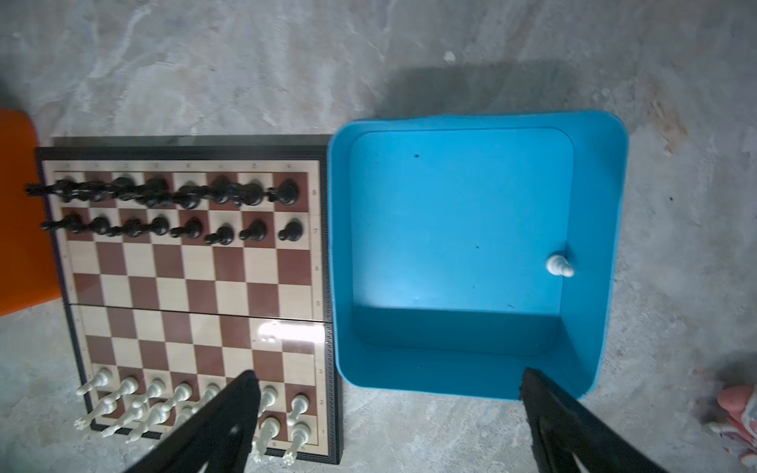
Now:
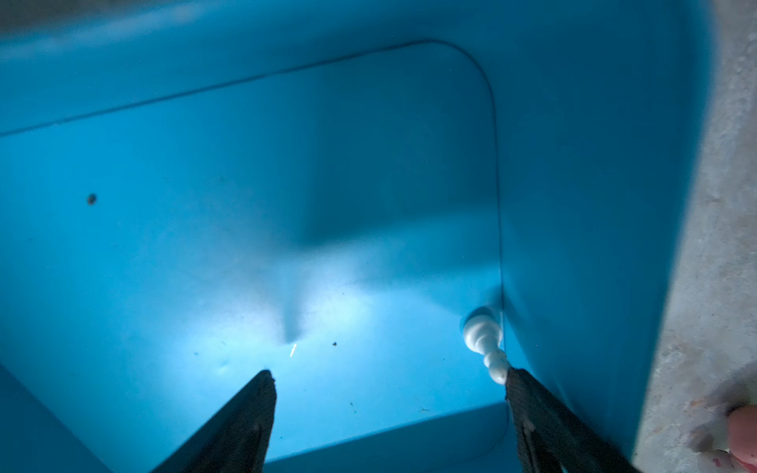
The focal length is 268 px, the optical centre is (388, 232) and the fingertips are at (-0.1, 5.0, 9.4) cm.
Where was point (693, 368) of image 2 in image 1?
[693, 339]
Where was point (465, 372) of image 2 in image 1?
[538, 289]
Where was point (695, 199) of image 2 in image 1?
[684, 221]
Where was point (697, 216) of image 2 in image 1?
[685, 231]
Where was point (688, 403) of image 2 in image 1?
[691, 370]
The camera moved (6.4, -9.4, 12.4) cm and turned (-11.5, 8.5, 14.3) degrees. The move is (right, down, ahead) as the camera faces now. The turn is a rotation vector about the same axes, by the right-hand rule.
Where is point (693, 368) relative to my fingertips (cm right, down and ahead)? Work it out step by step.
Same point in image 1: (693, 339)
Lens distortion: small
With the camera's turn undone = (693, 339) rotated by (11.5, -8.5, -14.3) degrees = (616, 211)
Shift in y = 211 − 368 = -157 px
Pixels from centre = 211 − 232 = -21 px
Depth = (focal length × move down − pixels from centre × move ahead) / shift = (268 × (-9.4) − (-21) × 12.4) / (-157) = (-2519.2 − (-260.4)) / (-157) = -2258.8 / (-157) = 14.4 cm
Right of the camera ≈ 16.5 cm
Down from the camera ≈ 6.9 cm
From the fingertips = (right, down, depth) − fingertips = (16.5, 6.9, 14.4) − (-0.1, 5.0, 9.4) = (16.6, 1.9, 5.0) cm
Would closing now pinch that exact spot? no
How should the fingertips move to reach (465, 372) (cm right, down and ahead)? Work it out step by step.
Same point in image 1: (538, 289)
Lens distortion: small
With the camera's turn undone = (538, 289) rotated by (11.5, -8.5, -14.3) degrees = (491, 202)
Shift in y = 202 − 372 = -170 px
Pixels from centre = 202 − 232 = -30 px
Depth = (focal length × move down − pixels from centre × move ahead) / shift = (268 × (-9.4) − (-30) × 12.4) / (-170) = (-2519.2 − (-372)) / (-170) = -2147.2 / (-170) = 12.6 cm
Right of the camera ≈ 3.6 cm
Down from the camera ≈ 6.2 cm
From the fingertips = (right, down, depth) − fingertips = (3.6, 6.2, 12.6) − (-0.1, 5.0, 9.4) = (3.7, 1.2, 3.2) cm
Would closing now pinch that exact spot? no
